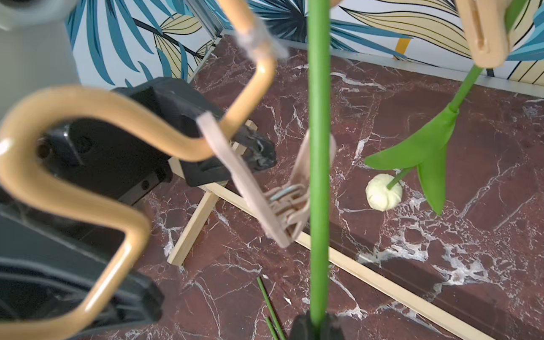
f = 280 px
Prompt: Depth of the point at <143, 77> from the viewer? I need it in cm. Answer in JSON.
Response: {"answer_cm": 73.2}

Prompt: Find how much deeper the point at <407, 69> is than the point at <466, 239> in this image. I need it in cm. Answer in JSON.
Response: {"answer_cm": 14.0}

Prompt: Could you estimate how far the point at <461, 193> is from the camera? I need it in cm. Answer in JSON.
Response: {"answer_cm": 36.1}

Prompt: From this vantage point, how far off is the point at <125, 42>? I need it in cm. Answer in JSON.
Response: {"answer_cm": 67.9}

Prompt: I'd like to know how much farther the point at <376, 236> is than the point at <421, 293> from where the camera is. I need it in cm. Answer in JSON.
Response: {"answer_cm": 5.1}

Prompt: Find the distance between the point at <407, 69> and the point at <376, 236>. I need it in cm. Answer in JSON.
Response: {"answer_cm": 28.7}

